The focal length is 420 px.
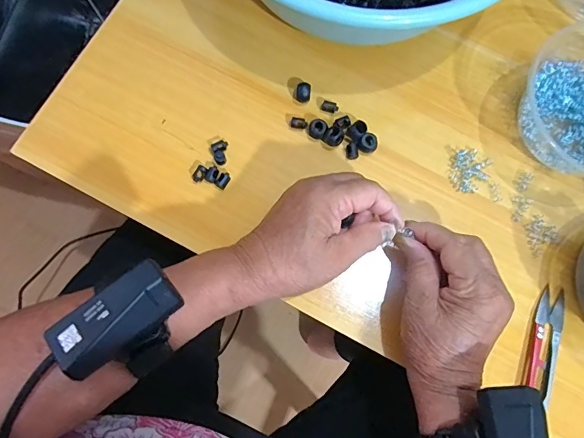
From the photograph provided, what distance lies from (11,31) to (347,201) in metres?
0.785

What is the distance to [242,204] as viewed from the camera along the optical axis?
366mm

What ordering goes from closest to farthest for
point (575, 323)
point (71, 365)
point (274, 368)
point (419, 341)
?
point (71, 365)
point (419, 341)
point (575, 323)
point (274, 368)

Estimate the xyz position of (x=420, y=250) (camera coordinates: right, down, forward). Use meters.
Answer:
(0.098, 0.024, 0.318)

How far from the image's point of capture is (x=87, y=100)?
37.5 cm

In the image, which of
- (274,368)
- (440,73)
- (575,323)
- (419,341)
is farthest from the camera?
(274,368)

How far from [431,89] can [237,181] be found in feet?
0.659

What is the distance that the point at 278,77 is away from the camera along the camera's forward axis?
0.391 m

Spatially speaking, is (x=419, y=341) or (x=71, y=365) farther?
(x=419, y=341)

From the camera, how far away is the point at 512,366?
34.3cm

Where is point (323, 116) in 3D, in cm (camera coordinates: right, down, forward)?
(2.9, -9.4, 38.1)

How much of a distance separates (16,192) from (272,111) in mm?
721

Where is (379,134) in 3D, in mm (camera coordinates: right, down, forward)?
(79, -77, 377)

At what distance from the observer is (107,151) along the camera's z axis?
0.372m

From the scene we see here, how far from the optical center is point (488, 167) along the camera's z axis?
14.67 inches

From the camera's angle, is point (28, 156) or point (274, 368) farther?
point (274, 368)

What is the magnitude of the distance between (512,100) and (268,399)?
665 mm

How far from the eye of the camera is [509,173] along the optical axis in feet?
1.224

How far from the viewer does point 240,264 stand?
0.951ft

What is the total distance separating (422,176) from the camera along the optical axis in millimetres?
374

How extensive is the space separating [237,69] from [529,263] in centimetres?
31.3

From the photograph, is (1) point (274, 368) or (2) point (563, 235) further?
(1) point (274, 368)

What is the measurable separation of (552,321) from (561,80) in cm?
20.9
